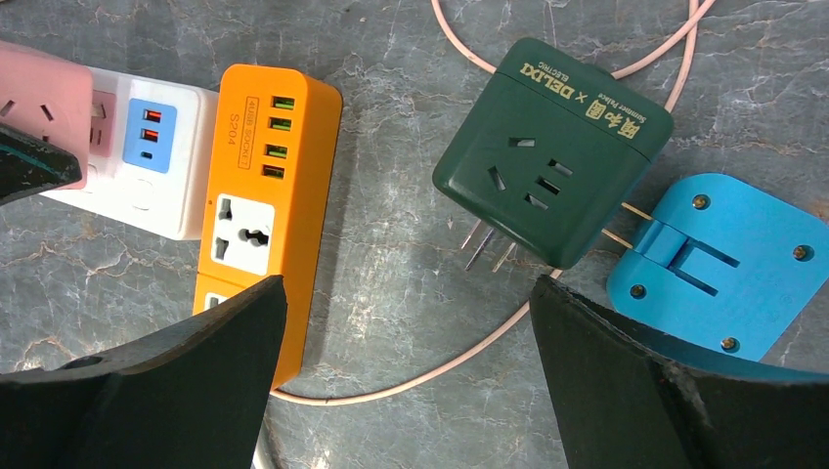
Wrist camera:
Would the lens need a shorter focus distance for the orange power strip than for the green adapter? No
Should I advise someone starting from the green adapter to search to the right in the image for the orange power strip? No
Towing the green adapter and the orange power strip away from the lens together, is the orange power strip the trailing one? No
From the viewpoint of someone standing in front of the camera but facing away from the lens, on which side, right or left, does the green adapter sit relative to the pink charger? Right
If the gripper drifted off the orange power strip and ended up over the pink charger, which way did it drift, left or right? Left
